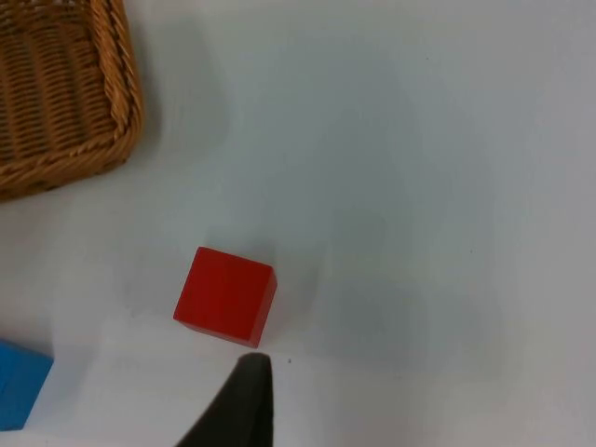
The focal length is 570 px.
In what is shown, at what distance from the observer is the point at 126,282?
0.402 metres

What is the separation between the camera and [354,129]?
43.5cm

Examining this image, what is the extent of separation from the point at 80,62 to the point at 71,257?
153 mm

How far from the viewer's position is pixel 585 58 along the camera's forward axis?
450 mm

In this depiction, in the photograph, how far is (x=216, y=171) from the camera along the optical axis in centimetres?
42.7

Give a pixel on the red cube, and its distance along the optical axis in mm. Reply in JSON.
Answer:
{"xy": [223, 296], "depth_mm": 347}

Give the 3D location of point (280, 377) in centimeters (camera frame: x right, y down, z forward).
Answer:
(-1.1, 9.2, 37.9)

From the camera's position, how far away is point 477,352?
0.382 meters

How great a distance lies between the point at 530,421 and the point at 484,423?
29mm

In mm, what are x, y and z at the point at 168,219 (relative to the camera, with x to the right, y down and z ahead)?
(-94, -15, 416)

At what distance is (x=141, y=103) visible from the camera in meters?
0.368

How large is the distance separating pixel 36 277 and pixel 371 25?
32.1 cm

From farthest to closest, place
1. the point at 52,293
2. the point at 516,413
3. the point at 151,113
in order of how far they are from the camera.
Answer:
the point at 151,113 > the point at 52,293 > the point at 516,413

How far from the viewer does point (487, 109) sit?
0.438 m

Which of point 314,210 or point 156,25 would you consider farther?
point 156,25

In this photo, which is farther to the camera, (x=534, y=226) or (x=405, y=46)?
(x=405, y=46)

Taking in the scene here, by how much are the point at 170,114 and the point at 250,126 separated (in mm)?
63

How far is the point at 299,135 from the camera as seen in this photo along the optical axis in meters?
0.435
